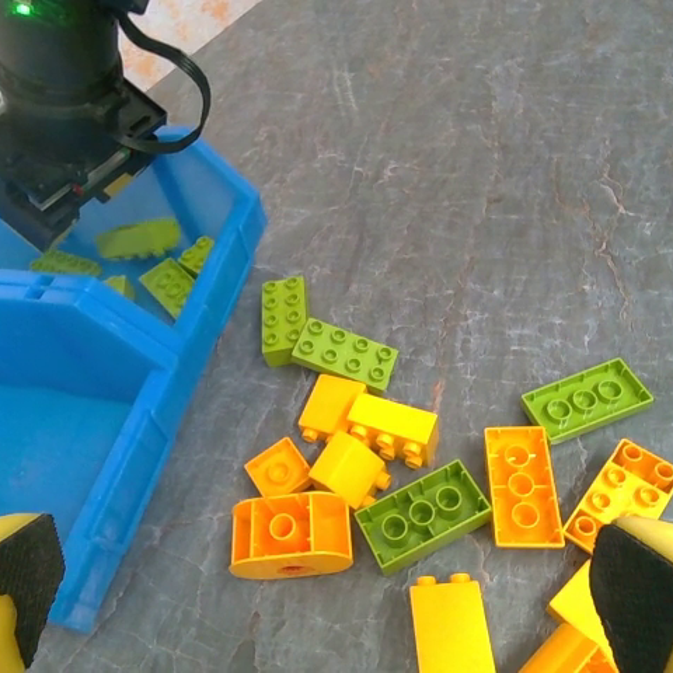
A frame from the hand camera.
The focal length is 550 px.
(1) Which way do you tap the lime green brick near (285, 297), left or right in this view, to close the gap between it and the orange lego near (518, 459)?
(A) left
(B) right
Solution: B
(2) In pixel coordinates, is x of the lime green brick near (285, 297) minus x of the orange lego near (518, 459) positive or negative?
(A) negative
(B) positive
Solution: A
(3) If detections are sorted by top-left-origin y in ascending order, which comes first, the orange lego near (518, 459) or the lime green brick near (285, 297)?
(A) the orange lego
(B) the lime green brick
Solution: B
